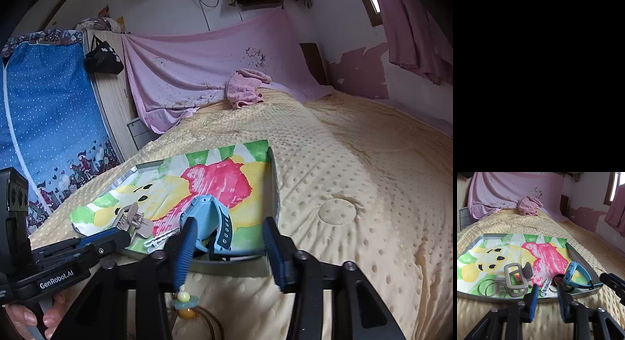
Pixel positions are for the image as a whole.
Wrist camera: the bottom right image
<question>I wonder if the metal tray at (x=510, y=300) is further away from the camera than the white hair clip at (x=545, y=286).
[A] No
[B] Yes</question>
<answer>A</answer>
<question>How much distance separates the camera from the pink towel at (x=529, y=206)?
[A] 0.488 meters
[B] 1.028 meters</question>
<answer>B</answer>
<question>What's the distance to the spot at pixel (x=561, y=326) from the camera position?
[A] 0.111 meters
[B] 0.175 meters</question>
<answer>A</answer>
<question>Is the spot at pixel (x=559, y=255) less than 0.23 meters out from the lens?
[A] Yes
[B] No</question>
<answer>B</answer>
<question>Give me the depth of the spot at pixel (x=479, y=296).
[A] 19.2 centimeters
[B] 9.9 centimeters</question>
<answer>B</answer>
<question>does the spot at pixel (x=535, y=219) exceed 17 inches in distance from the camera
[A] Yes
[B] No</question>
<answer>A</answer>
